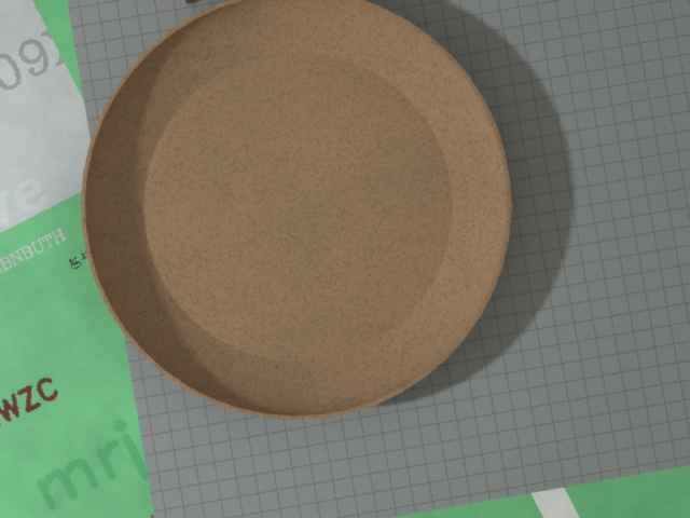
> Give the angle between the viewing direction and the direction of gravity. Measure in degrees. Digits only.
1
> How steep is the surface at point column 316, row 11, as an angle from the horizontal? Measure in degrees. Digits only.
39
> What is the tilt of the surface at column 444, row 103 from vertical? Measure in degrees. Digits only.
62
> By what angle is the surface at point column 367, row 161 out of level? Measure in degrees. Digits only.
0
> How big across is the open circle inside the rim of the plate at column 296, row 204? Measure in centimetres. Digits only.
18
